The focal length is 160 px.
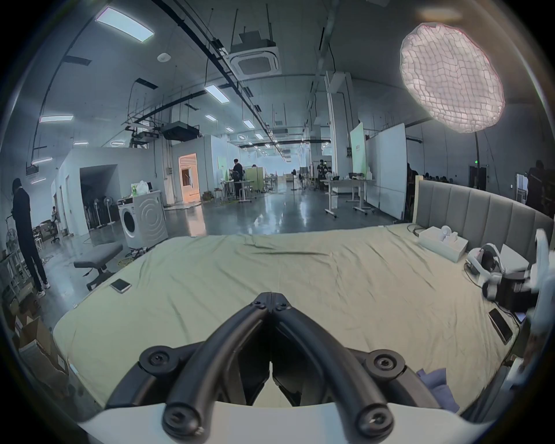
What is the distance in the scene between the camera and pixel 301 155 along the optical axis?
6745 millimetres

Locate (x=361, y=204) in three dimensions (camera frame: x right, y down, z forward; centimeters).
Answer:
(200.0, -43.7, 358.5)

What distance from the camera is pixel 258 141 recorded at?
713.0 cm

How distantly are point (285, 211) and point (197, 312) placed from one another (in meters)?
3.61

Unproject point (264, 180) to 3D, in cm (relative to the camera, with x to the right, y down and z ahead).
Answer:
(-52.8, -176.1, 667.9)

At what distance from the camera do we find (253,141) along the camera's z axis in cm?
716.0

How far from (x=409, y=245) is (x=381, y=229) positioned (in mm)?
295

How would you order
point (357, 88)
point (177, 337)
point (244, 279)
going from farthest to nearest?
point (357, 88)
point (244, 279)
point (177, 337)

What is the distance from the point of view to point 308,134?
6.89m

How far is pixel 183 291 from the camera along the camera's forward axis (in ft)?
1.71

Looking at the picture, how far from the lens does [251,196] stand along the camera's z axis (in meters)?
6.25

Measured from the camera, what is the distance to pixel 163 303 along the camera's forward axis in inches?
17.44

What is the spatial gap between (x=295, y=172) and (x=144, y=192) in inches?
223.04

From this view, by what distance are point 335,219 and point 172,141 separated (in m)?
7.85

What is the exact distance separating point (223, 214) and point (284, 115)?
5.88m

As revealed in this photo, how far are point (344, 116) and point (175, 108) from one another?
22.269 ft

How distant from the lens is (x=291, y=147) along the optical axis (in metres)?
6.71

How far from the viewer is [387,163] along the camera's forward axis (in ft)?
8.98

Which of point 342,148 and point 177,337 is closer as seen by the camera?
point 177,337

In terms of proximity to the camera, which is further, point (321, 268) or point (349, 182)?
point (349, 182)

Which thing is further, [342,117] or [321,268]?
[342,117]

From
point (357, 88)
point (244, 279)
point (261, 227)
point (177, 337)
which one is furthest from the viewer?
point (357, 88)

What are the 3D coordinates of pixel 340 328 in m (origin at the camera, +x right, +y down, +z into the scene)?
(0.163, 0.277, 0.352)
